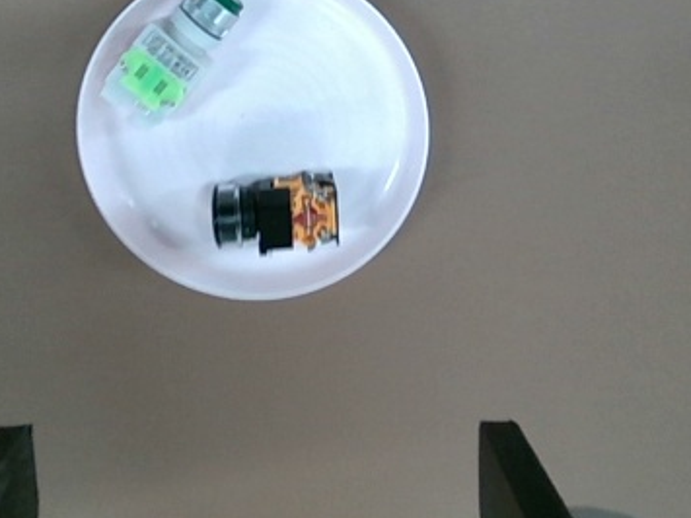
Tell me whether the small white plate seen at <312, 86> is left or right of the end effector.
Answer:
right
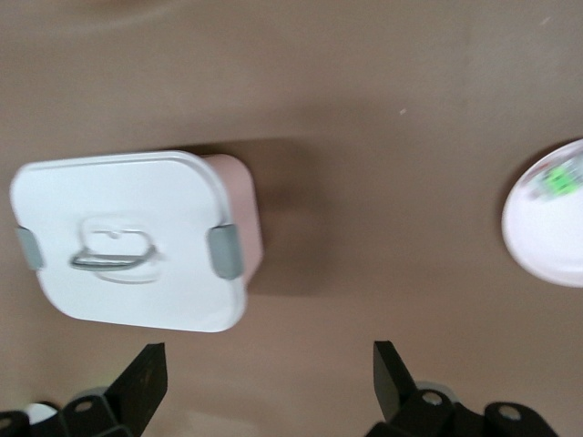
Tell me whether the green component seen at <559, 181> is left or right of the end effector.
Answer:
right
